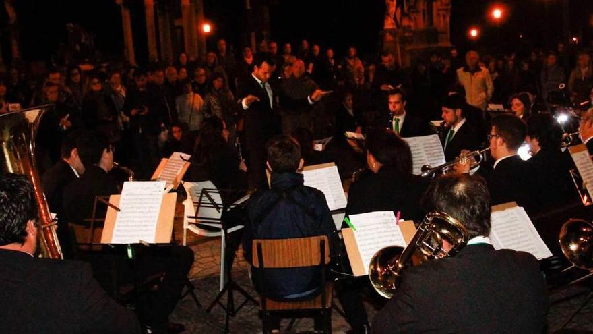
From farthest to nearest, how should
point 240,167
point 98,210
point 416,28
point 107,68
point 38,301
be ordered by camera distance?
1. point 416,28
2. point 107,68
3. point 240,167
4. point 98,210
5. point 38,301

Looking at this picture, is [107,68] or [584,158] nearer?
[584,158]

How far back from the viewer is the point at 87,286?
223 centimetres

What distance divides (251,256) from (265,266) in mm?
331

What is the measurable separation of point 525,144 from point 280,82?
15.9 ft

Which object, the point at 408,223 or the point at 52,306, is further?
the point at 408,223

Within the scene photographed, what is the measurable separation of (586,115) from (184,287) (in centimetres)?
406

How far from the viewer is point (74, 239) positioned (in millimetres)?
4129

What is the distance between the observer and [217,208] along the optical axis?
16.2 ft

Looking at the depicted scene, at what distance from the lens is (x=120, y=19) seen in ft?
82.3

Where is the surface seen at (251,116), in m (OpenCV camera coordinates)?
(-0.61, -0.69, 8.53)

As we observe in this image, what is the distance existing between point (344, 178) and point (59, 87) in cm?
517

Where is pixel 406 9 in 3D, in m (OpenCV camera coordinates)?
(3.28, -4.70, 18.83)

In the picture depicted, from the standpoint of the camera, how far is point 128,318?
2.37 metres

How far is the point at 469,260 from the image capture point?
2318 mm

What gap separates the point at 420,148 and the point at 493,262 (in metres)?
3.42

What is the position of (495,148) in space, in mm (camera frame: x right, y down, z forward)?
(1495, -142, 4723)

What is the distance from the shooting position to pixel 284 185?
13.7ft

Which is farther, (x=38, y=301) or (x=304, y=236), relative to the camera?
(x=304, y=236)

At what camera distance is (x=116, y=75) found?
33.4 feet

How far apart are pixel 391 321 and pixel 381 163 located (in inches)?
87.1

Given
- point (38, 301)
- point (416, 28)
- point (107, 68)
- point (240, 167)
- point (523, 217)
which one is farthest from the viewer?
point (416, 28)

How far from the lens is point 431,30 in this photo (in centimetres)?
1806
